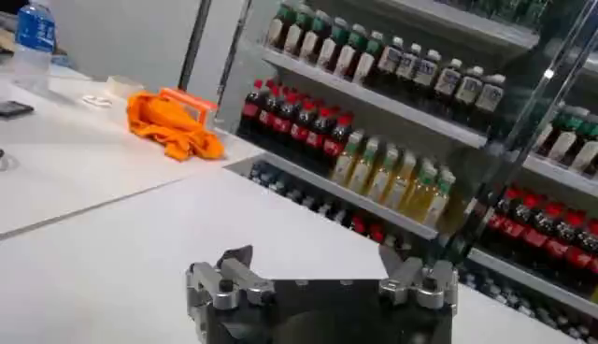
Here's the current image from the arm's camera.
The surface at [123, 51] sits 2.011 meters from the camera.
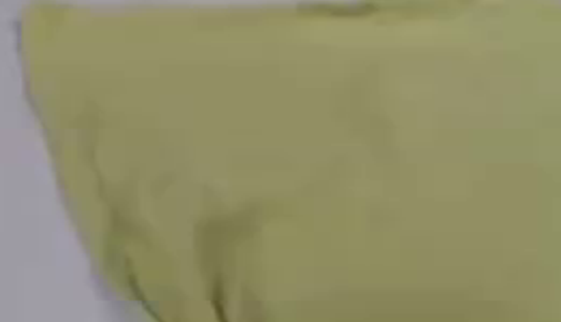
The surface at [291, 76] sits 0.468 meters from the camera.
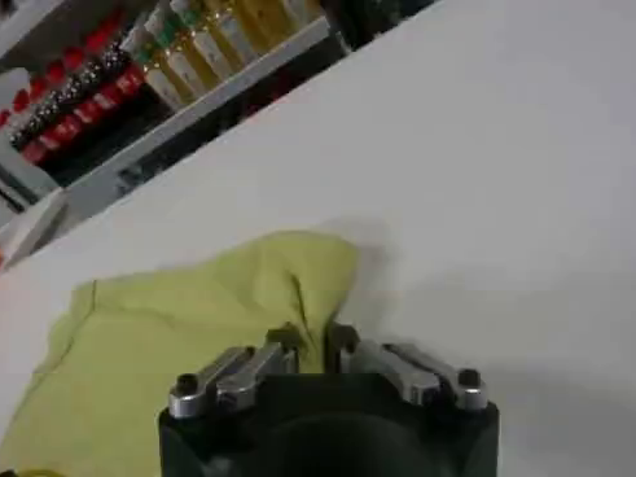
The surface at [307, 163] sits 0.370 meters from the camera.
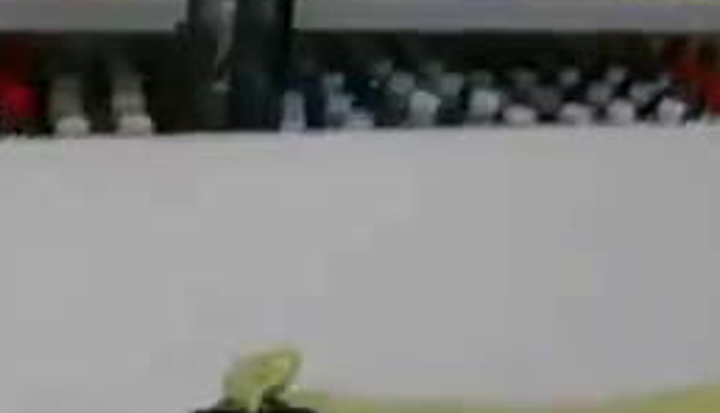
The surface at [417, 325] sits 0.357 meters from the camera.
